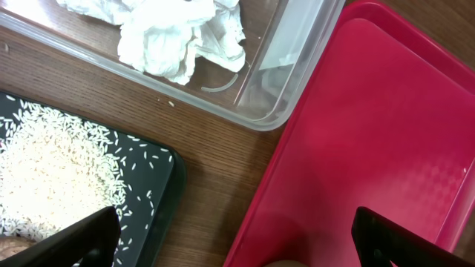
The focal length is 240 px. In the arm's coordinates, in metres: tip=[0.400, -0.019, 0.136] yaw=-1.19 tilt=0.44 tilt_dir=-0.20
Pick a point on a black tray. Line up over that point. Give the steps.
Black tray: pixel (167, 193)
Where the gripper would land: (199, 154)
Gap right in the image ≈ -0.031 m
Gap up in the image ≈ -0.036 m
Image right, in the arm's axes = (cos(yaw), sin(yaw)) = (cos(-1.19), sin(-1.19)) = (0.372, -0.928)
Image up, in the arm's axes = (-sin(yaw), cos(yaw)) = (0.928, 0.372)
Move = gap right × image right + gap up × image up = -0.031 × (0.372, -0.928) + (-0.036) × (0.928, 0.372) = (-0.045, 0.015) m
New position = tip + move = (0.400, -0.019) + (-0.045, 0.015) = (0.355, -0.004) m
Distance to move = √((-0.045)² + 0.015²) = 0.047 m
Lined up to begin with (within 0.02 m)? 0.047 ≥ 0.02, so no
